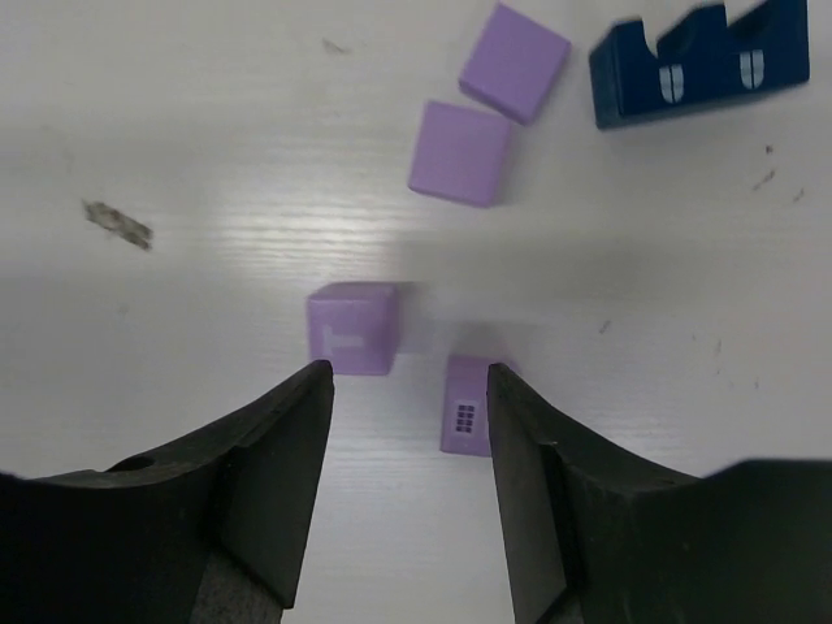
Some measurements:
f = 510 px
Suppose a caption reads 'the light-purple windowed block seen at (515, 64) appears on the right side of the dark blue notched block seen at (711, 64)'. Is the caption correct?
No
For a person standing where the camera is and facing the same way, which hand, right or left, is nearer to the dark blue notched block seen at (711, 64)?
Right
